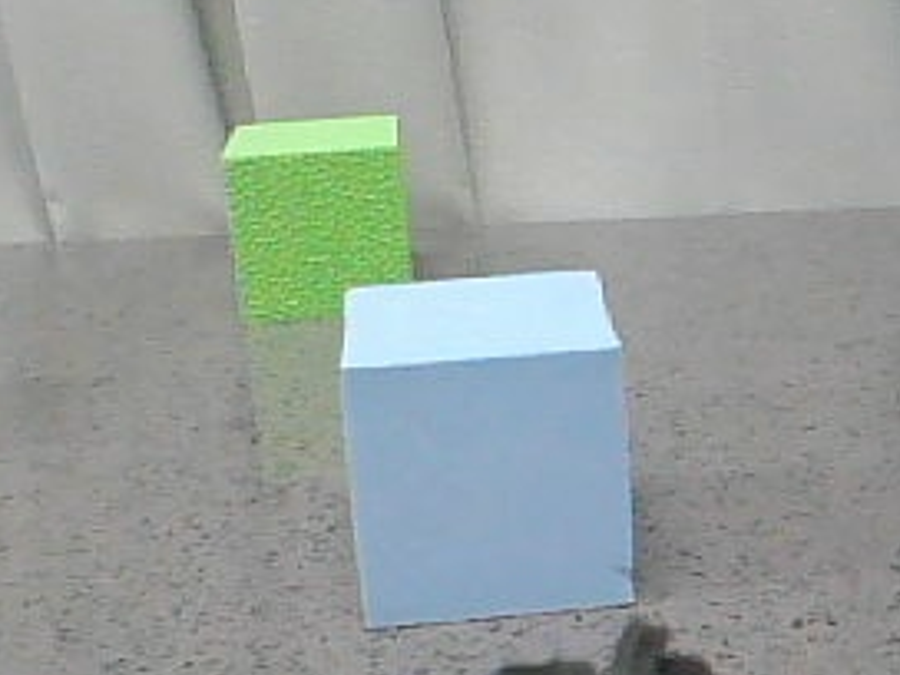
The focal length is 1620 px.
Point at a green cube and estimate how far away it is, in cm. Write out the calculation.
Location: (319, 213)
Opposite edges: (234, 227), (405, 207)
Size in pixels = √((405 − 234)² + (227 − 207)²) = 172 px
Actual size ≈ 5.9 cm
Distance = focal length × actual size / size in pixels = 1620 × 5.9 / 172 = 55.6 cm
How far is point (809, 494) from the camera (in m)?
0.409
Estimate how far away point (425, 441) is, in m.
0.338
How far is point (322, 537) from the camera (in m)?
0.401
